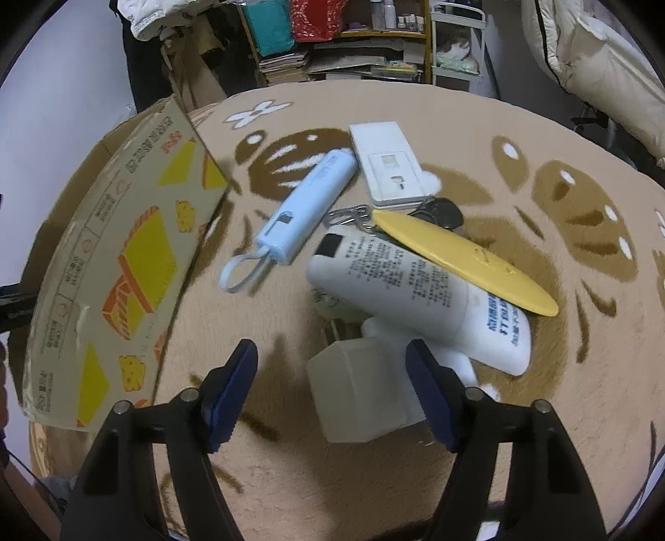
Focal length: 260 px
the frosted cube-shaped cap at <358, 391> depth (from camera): 0.102 meters.
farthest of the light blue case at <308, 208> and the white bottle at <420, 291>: The light blue case.
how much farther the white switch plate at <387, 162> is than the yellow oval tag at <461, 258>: 0.068 meters.
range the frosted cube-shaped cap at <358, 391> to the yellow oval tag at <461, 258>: 0.089 meters.
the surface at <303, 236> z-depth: 0.181 meters.
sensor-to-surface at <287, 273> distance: 0.181 meters.
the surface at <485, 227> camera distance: 0.172 meters.
